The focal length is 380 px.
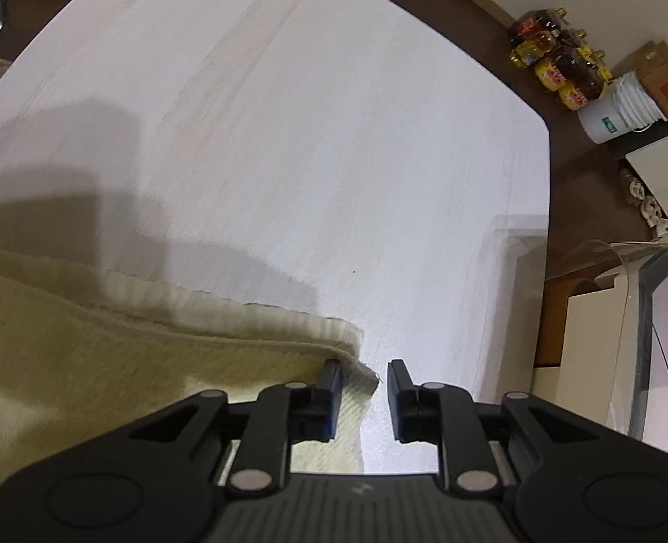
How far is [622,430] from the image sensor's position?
0.451 ft

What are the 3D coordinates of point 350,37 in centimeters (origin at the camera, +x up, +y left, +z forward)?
(16.0, -0.8, 22.7)

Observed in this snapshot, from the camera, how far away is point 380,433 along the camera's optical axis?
18.1cm

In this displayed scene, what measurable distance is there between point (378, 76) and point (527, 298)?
184 mm

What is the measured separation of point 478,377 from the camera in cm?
21.4

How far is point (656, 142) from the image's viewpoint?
137.3cm

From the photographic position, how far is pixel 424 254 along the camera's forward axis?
214mm

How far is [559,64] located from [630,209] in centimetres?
94.7

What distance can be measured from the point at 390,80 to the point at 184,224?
0.539 ft

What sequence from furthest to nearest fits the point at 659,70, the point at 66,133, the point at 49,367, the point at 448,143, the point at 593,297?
1. the point at 659,70
2. the point at 448,143
3. the point at 593,297
4. the point at 66,133
5. the point at 49,367

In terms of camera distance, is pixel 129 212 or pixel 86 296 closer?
pixel 86 296

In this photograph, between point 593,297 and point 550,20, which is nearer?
point 593,297

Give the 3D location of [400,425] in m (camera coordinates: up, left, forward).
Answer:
(-0.041, -0.017, 0.096)

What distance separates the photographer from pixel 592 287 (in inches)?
7.75

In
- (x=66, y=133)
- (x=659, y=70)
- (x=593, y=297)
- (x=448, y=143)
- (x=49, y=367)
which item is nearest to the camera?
(x=49, y=367)

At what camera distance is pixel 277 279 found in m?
0.177

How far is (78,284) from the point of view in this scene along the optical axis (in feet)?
0.431

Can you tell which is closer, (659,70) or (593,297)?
(593,297)

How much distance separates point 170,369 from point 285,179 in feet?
0.349

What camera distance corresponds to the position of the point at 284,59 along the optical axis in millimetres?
202

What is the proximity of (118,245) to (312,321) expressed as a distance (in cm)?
9.6

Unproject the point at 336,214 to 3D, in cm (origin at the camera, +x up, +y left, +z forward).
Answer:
(2.9, -0.1, 19.6)

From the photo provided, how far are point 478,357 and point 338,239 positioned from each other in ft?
0.366
